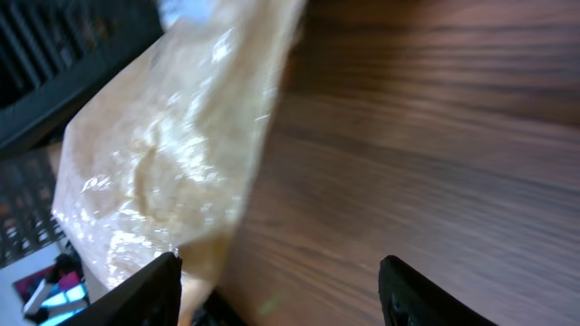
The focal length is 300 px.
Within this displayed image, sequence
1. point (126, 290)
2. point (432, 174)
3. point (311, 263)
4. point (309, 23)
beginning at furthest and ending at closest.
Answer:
point (311, 263), point (309, 23), point (432, 174), point (126, 290)

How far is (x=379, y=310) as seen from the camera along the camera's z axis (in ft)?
0.65

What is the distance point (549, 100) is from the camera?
0.10m

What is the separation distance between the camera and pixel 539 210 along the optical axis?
0.381ft

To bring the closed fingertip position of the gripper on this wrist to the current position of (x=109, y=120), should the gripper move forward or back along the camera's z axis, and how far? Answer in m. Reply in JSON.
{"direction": "forward", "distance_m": 0.019}

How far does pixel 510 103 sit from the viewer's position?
11.2cm

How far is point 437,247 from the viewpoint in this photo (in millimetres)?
154

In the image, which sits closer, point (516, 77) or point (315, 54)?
point (516, 77)

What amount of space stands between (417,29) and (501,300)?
0.432 ft

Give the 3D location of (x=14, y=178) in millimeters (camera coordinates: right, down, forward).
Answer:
(-381, 24, 406)

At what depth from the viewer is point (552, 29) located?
98mm

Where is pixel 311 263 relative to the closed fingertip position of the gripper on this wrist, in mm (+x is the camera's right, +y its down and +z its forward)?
(20, 49, 146)

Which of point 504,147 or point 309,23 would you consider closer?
point 504,147

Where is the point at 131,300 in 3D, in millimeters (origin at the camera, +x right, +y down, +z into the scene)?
(-35, 31, 66)

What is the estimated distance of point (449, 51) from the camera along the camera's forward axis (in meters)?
0.12

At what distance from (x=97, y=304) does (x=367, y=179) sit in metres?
0.14

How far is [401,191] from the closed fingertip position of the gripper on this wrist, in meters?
0.09

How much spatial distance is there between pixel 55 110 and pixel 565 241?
19.6 centimetres

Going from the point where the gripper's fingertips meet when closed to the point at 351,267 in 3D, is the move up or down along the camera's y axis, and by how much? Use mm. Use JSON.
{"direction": "down", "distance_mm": 40}

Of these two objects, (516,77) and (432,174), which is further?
(432,174)

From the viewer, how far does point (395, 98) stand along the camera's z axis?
0.14 m

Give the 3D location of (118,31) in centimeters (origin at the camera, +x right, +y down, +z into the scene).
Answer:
(-6.2, -4.8, 10.7)

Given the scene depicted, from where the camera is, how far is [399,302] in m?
0.08

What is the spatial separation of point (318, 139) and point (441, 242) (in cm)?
9.1

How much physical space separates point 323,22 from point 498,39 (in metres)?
0.09

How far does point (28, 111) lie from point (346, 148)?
146mm

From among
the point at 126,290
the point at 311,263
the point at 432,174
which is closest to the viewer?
the point at 126,290
